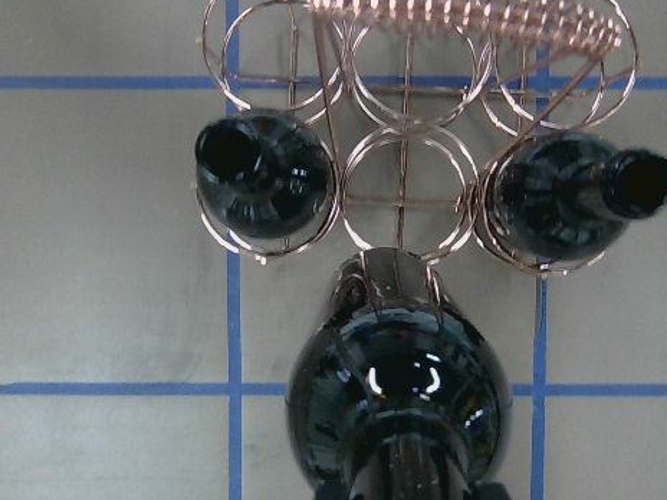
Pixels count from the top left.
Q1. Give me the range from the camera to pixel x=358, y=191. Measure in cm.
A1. ~51.0 centimetres

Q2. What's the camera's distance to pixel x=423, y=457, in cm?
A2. ~14.8 centimetres

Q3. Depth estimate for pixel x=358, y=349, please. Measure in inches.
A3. ~7.7 inches

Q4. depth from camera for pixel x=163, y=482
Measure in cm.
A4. ~52.3 centimetres

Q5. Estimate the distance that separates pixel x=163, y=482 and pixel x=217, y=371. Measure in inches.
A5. ~3.9 inches

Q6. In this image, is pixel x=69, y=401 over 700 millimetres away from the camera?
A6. no

